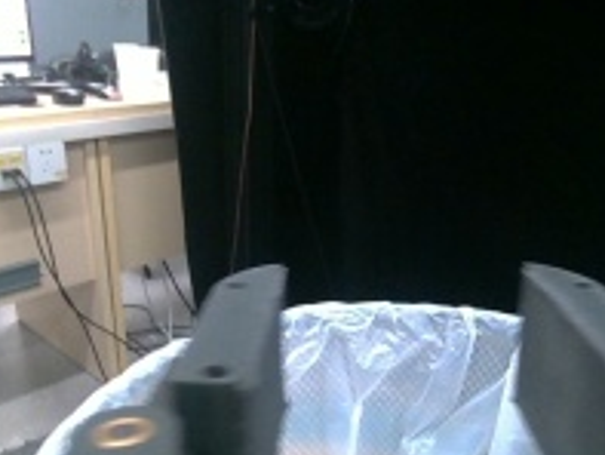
the spot at pixel (216, 269) camera depth: 1.53 m
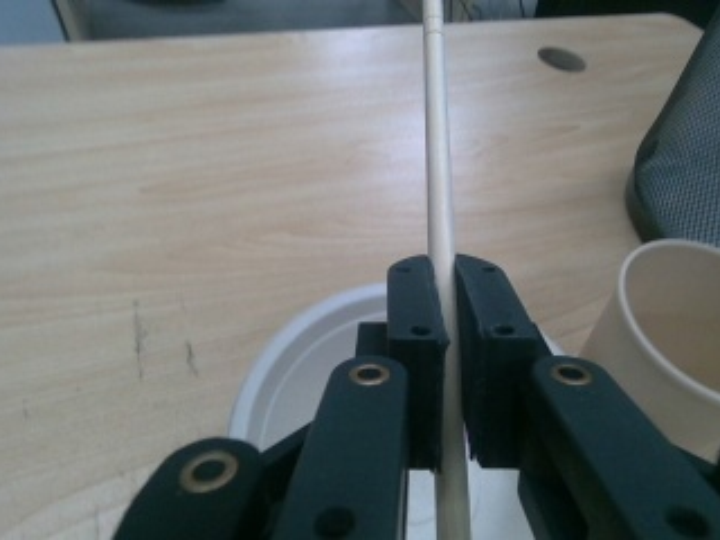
the spot at pixel (552, 73) camera depth: 0.45 m
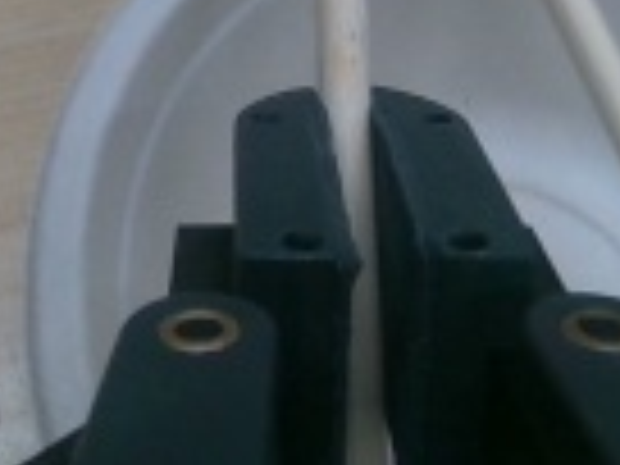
the spot at pixel (467, 75) camera depth: 0.17 m
